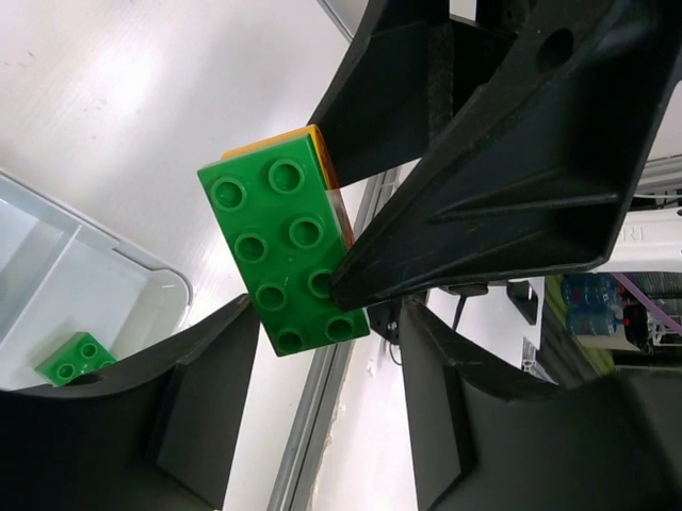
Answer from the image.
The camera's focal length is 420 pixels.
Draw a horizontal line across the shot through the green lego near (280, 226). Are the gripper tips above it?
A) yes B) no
B) no
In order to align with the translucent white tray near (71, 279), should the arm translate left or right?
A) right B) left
B) left
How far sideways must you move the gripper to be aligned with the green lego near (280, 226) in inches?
0.4 inches left
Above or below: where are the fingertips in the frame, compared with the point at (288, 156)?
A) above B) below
B) below
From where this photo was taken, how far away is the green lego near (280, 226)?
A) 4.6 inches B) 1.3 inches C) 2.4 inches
A) 4.6 inches
